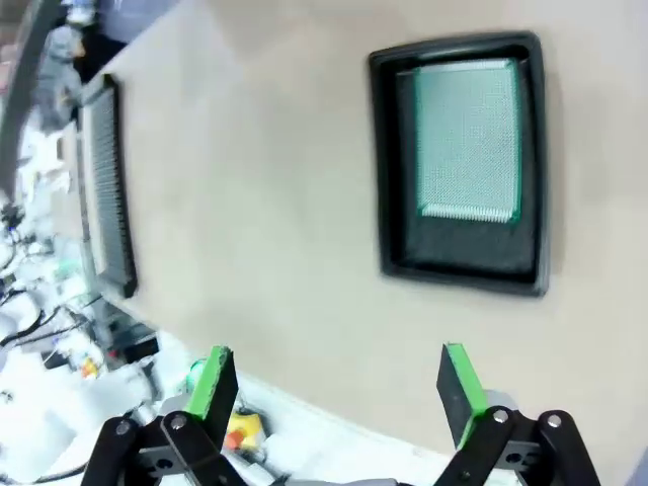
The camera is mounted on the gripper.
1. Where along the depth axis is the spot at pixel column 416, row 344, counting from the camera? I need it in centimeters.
The distance from the camera to the spot at pixel column 416, row 344 is 32.7 centimeters.
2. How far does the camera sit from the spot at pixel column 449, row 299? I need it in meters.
Seen from the camera, the spot at pixel column 449, row 299 lies at a depth of 0.298 meters.
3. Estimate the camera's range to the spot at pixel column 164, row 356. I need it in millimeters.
The spot at pixel column 164, row 356 has a depth from the camera of 907 millimeters.
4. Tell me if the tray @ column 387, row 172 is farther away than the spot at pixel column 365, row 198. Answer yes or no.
no
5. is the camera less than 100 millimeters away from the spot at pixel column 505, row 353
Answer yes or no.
no
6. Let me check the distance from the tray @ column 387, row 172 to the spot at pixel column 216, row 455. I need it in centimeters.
In the real scene, the tray @ column 387, row 172 and the spot at pixel column 216, row 455 are separated by 24.8 centimeters, point to point.
